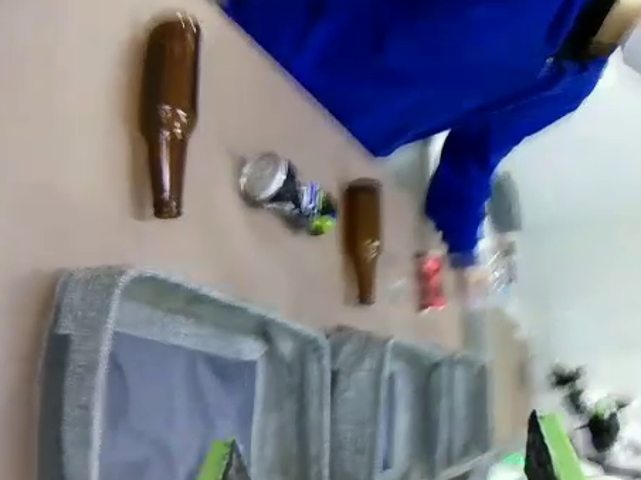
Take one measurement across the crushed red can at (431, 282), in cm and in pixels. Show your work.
Physical span ≈ 11.1 cm
Opposite edges: (430, 253), (433, 308)
Apparent span = √((433 − 430)² + (308 − 253)²) = 55 px
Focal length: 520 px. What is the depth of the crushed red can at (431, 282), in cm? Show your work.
Depth = focal length × physical span / apparent span = 520 × 11.1 / 55 = 104.9 cm
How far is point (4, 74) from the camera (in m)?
0.28
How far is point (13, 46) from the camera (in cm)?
28.8
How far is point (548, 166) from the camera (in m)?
3.10
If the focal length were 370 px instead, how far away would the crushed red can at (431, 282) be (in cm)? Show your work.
Depth = focal length × physical span / apparent span = 370 × 11.1 / 55 = 74.7 cm
